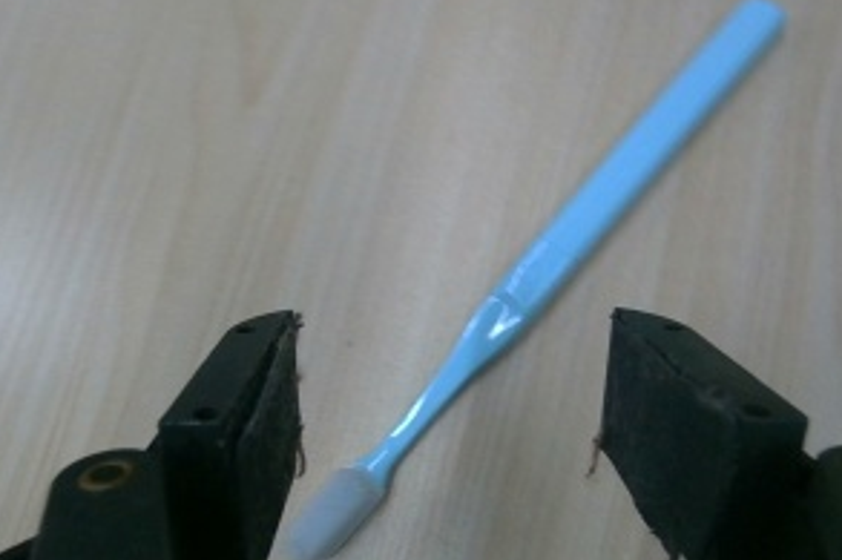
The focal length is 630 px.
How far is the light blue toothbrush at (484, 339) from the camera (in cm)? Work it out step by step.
Actual span ≈ 19.0 cm
Edges: (298, 558), (772, 3)
Span in the image = √((772 − 298)² + (558 − 3)²) = 730 px
Distance from the camera = focal length × actual span / span in the image = 630 × 19.0 / 730 = 16.4 cm
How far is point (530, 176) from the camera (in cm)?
17.0
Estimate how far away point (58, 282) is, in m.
0.20
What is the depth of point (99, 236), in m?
0.20
